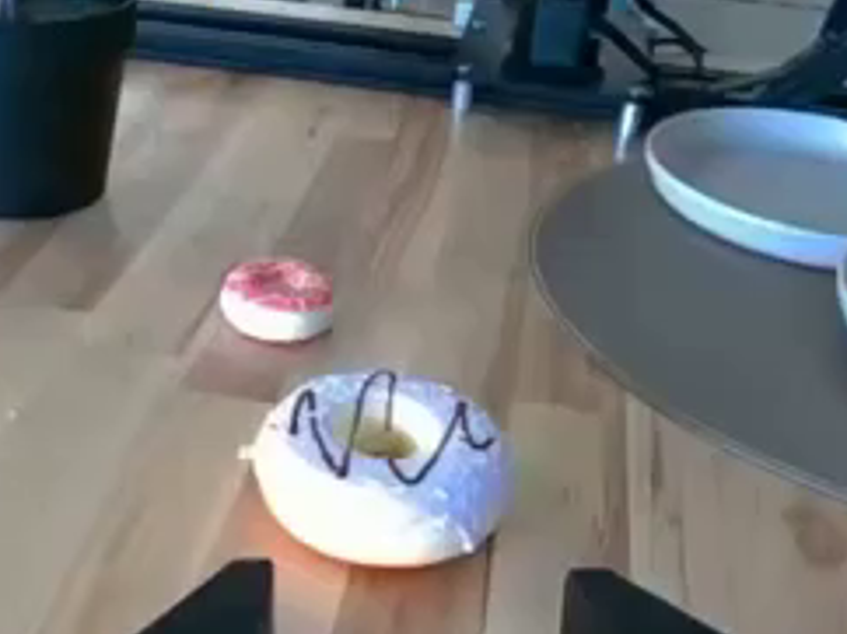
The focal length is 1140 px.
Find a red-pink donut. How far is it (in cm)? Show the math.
Pixel: (274, 299)
Opposite edges: (222, 301), (330, 301)
Size in the image = 330 - 222 = 108 px
Physical size ~ 4.7 cm
Distance = focal length * physical size / size in the image = 1140 * 4.7 / 108 = 49.6 cm
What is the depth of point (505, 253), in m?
0.573
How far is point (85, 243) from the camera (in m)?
0.556
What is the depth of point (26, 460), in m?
0.410
